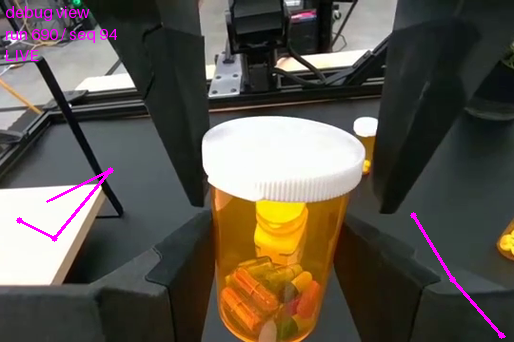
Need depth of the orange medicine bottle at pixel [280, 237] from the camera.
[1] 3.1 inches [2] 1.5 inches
1
